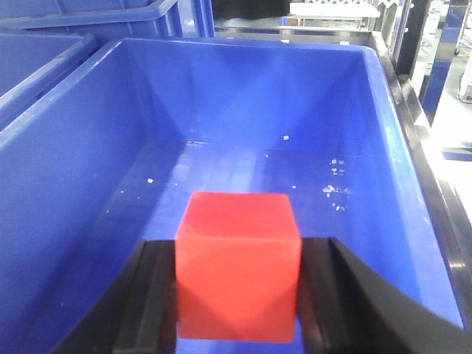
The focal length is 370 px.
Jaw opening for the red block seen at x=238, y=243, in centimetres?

About 3.4 cm.

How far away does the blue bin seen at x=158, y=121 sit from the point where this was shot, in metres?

Maybe 0.572 m.

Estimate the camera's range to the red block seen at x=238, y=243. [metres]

Its depth is about 0.100 m.

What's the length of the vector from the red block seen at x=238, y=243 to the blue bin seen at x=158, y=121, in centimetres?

Somewhere around 49.6 cm.

